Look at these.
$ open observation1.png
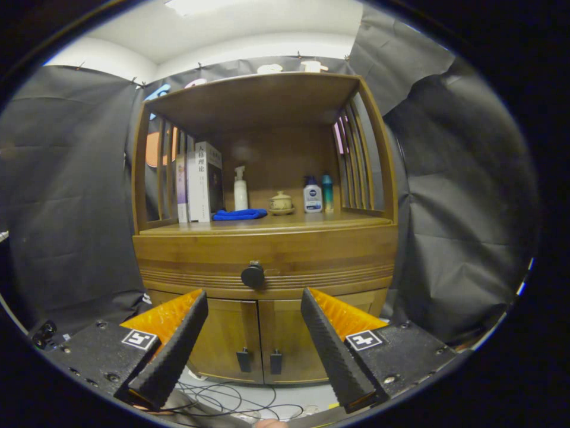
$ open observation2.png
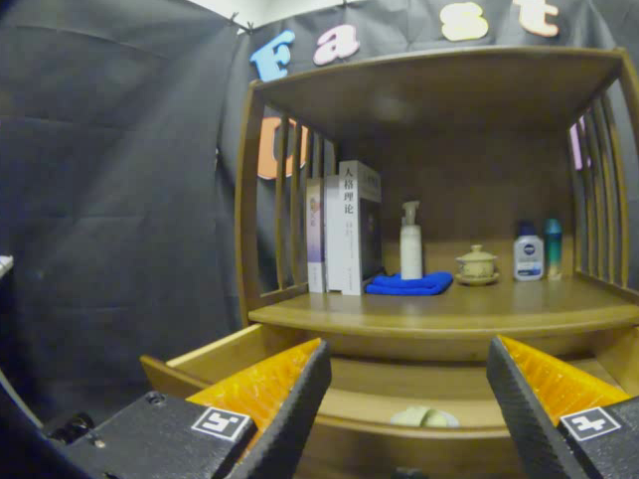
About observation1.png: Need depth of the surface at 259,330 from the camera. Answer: 31.4 centimeters.
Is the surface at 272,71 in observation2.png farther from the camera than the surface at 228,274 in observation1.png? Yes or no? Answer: Yes.
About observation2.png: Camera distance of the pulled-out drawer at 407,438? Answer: 15.0 centimeters.
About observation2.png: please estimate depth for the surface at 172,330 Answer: 100.5 centimeters.
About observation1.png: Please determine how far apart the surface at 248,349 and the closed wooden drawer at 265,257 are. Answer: 26.8 centimeters.
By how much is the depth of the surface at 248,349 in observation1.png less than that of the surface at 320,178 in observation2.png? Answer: 27.1 centimeters.
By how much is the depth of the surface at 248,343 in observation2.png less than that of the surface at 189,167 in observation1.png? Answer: 12.3 centimeters.
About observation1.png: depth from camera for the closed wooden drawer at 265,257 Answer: 30.8 centimeters.
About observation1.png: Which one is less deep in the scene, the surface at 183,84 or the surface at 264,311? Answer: The surface at 264,311.
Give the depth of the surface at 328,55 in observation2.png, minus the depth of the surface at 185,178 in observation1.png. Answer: 61.4 centimeters.
